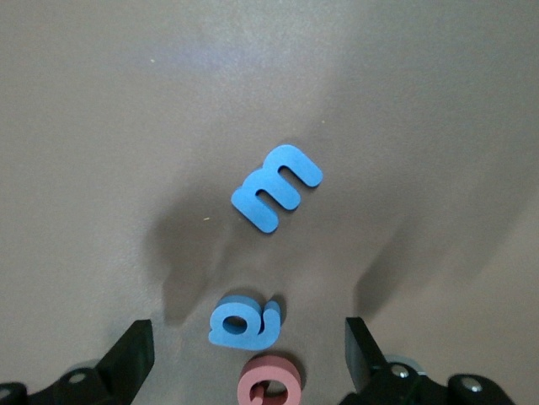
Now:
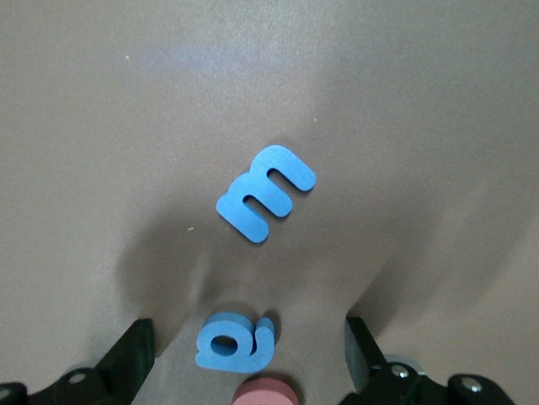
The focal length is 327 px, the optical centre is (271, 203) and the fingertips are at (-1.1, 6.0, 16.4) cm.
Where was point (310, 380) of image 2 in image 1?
[311, 358]
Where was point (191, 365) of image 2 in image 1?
[204, 342]
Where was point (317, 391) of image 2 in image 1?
[317, 368]
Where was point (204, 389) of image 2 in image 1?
[215, 364]
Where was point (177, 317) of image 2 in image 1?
[192, 299]
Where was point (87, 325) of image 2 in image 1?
[108, 304]
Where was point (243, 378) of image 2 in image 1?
[251, 354]
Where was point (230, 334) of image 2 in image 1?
[240, 314]
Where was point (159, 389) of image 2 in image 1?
[174, 363]
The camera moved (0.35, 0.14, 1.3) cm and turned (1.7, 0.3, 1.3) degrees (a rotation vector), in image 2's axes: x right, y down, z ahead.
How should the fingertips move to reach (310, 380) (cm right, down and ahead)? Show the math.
In image 1: (311, 358)
Lens distortion: small
Without the rotation = (311, 358) rotated by (-1.7, -0.3, -1.3) degrees = (314, 369)
Disparity in y = 369 - 380 = -11 px
Pixels from centre = 369 - 203 = 166 px
Depth = (focal length · move down - pixels from centre · move ahead) / disparity = (327 · 0.14 - 166 · 1.3) / (-11) = (45.78 - 215.8) / (-11) = -170.02 / (-11) = 15.5 cm
Right of the camera = (x - centre x) · depth / focal length = (310 - 271) · 15.5 / 327 = 1.8 cm
Down from the camera = (y - centre y) · depth / focal length = (380 - 203) · 15.5 / 327 = 8.4 cm
Offset = (right, down, depth) - fingertips = (1.8, 8.4, 15.5) - (-1.1, 6.0, 16.4) = (2.9, 2.4, -0.9) cm
Between the fingers? no
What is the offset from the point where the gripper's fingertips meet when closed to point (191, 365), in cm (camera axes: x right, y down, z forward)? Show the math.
In image 1: (204, 342)
Lens distortion: small
Without the rotation = (204, 342) rotated by (-1.7, -0.3, -1.3) degrees = (205, 355)
Disparity in x = 205 - 191 = 14 px
Pixels from centre = 205 - 271 = -66 px
Depth = (focal length · move right - pixels from centre · move ahead) / disparity = (327 · 0.35 - (-66) · 1.3) / 14 = (114.45 - (-85.8)) / 14 = 200.25 / 14 = 14.3 cm
Right of the camera = (x - centre x) · depth / focal length = (191 - 271) · 14.3 / 327 = -3.5 cm
Down from the camera = (y - centre y) · depth / focal length = (365 - 203) · 14.3 / 327 = 7.1 cm
Offset = (right, down, depth) - fingertips = (-3.5, 7.1, 14.3) - (-1.1, 6.0, 16.4) = (-2.4, 1.1, -2.1) cm
Between the fingers? maybe
